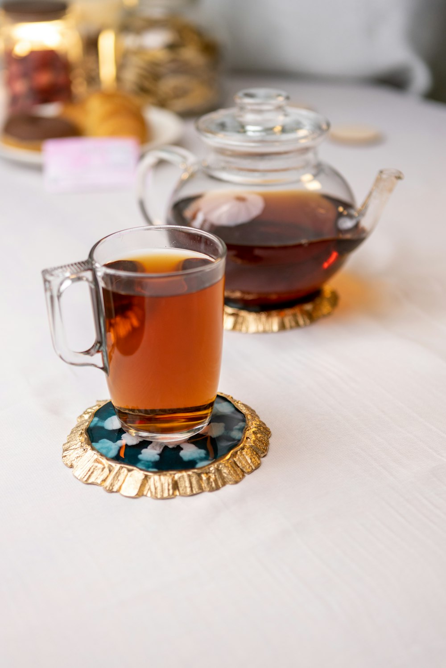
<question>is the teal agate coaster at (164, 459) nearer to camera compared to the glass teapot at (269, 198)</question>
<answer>yep</answer>
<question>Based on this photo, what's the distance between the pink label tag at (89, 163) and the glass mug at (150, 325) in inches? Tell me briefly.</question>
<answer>Roughly 20.7 in in a straight line.</answer>
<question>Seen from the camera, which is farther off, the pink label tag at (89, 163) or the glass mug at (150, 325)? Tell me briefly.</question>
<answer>The pink label tag lies farther out.</answer>
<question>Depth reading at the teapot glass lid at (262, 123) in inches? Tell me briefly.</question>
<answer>I'd estimate 29.2 in.</answer>
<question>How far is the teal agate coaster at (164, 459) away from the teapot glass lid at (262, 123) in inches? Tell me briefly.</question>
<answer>10.0 in</answer>
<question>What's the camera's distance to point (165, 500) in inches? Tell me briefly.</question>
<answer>That's 23.7 in.</answer>
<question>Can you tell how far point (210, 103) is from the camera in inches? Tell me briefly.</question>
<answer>Roughly 50.8 in from the viewpoint.</answer>
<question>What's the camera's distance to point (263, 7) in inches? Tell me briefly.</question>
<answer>About 57.7 in.</answer>
